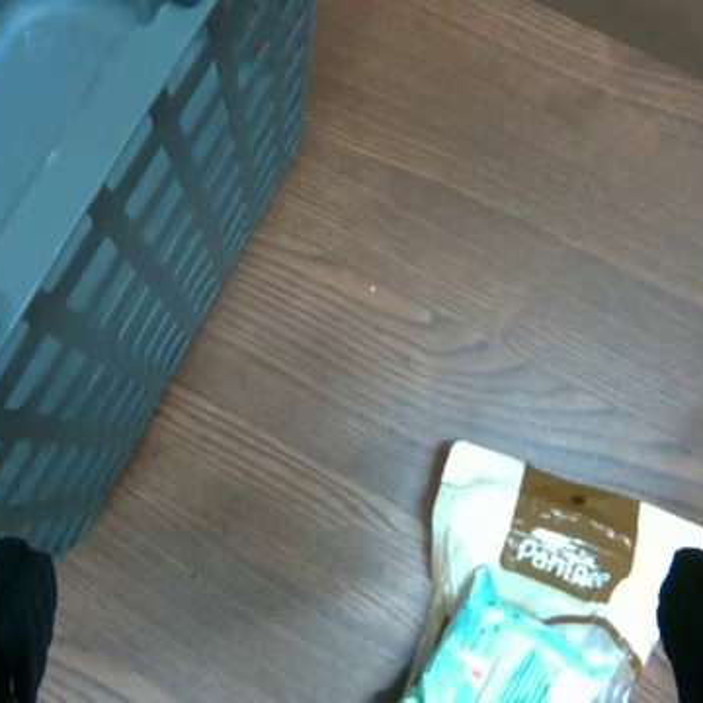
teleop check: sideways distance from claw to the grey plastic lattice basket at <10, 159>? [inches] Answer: left: 8.9
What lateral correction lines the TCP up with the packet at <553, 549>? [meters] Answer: right: 0.113
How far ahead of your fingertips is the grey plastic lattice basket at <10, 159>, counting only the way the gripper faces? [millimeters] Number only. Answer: 363
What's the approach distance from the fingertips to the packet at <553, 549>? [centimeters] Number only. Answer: 19.6
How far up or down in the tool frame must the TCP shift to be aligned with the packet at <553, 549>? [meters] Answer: down: 0.179
